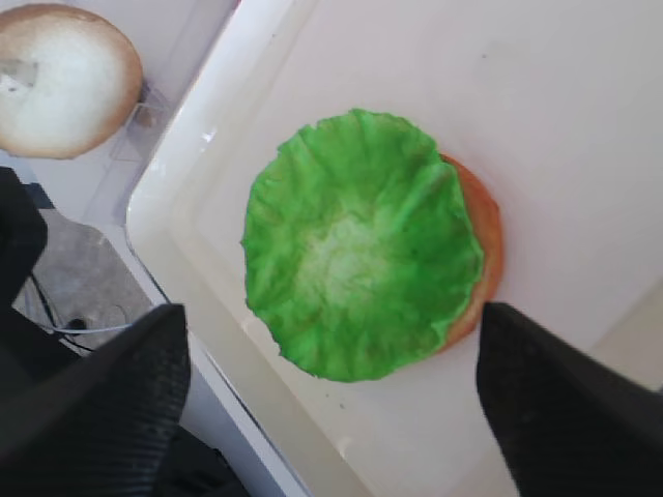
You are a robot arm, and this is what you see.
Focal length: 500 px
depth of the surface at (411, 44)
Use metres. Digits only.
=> 0.238
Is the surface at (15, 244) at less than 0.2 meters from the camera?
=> No
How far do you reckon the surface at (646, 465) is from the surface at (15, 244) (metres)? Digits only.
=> 0.453
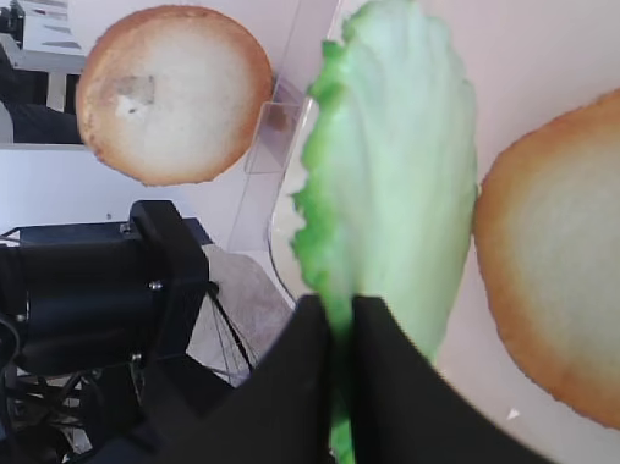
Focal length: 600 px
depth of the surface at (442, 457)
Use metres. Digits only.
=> 0.065
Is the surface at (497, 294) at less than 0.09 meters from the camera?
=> No
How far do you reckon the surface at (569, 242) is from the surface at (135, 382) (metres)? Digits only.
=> 0.416
